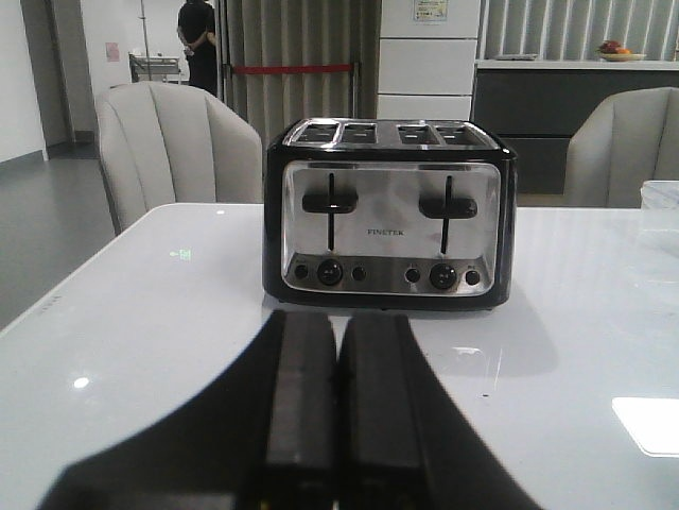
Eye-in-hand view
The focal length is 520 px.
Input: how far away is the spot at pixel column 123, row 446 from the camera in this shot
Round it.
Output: approx. 7 centimeters
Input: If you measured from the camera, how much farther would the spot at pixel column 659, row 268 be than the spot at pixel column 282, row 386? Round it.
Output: approx. 59 centimeters
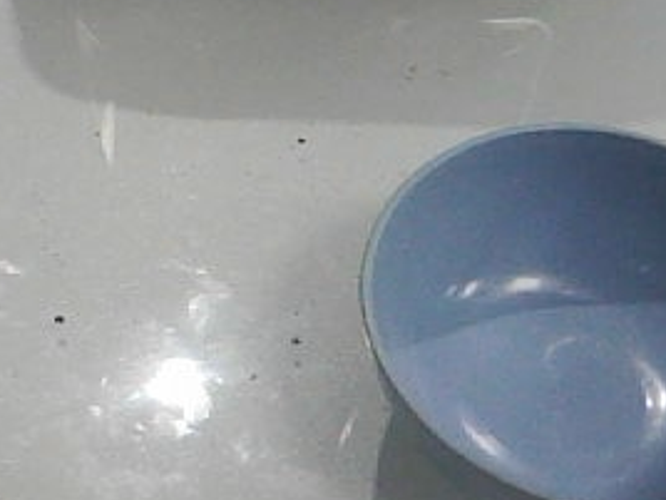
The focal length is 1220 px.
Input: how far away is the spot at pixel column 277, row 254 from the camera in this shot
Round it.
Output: approx. 42 centimeters
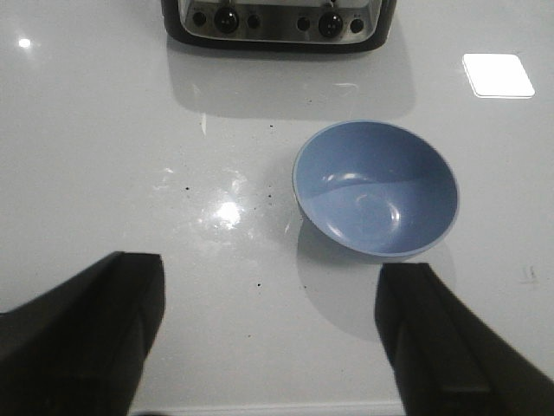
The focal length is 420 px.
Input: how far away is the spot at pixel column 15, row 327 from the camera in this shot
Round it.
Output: approx. 8 centimeters
